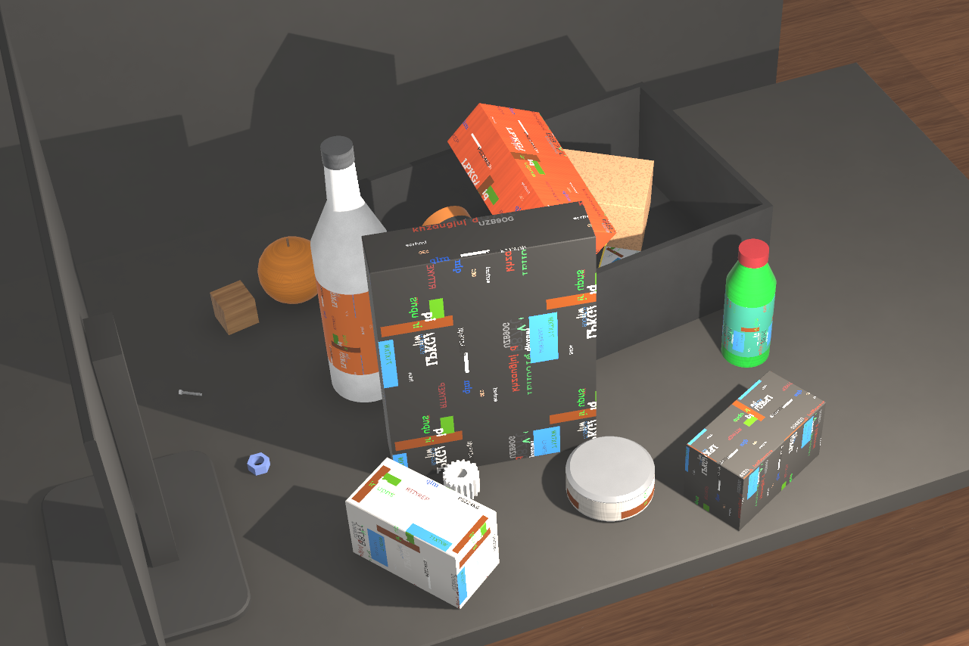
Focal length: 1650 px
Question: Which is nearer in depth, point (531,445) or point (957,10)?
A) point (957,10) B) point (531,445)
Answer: B)

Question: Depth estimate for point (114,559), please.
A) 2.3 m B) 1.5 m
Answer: B)

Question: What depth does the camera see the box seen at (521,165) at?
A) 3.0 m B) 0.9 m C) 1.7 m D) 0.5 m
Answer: C)

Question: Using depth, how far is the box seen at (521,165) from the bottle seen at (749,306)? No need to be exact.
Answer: 0.3 m

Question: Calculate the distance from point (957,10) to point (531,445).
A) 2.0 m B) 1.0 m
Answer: A)

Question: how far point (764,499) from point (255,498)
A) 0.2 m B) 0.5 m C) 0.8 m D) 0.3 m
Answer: B)

